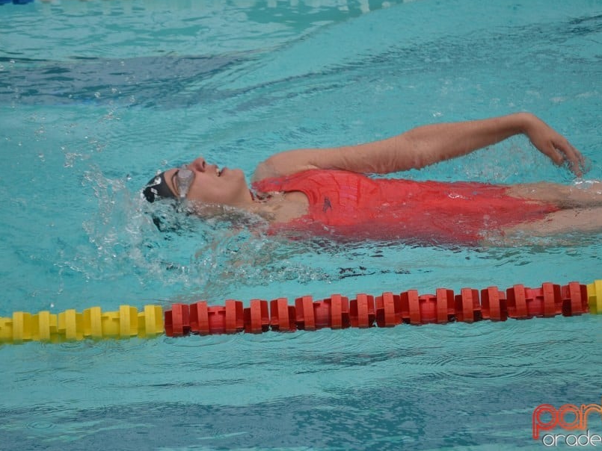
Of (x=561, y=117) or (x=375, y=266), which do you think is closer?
(x=375, y=266)

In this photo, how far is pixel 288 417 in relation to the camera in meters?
4.97

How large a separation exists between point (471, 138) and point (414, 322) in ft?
4.53

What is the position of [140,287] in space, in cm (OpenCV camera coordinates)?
(-66, 25, 665)

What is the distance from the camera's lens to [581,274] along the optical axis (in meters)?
6.23

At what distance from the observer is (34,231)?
755 centimetres

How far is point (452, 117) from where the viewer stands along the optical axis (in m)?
8.94

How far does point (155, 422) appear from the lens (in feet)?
16.4

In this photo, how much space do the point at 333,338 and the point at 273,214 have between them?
2.56 feet

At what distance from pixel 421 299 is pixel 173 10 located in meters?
7.33

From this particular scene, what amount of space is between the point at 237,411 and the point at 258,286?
1.36 m

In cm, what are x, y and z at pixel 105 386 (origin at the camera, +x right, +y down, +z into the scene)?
(-65, 54, 537)

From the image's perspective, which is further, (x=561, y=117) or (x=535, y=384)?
(x=561, y=117)

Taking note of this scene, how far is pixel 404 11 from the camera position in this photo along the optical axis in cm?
1170

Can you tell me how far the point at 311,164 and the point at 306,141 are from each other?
6.89 ft

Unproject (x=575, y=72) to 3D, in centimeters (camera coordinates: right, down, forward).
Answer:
(161, -90, 942)

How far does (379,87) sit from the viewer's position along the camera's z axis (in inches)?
380

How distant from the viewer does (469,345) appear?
549 cm

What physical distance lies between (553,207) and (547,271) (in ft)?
0.84

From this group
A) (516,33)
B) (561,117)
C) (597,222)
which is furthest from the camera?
(516,33)

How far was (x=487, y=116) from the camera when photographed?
29.3 ft

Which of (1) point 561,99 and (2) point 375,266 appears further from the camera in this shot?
(1) point 561,99

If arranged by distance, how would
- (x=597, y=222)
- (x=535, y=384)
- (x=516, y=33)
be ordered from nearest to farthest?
(x=535, y=384) < (x=597, y=222) < (x=516, y=33)
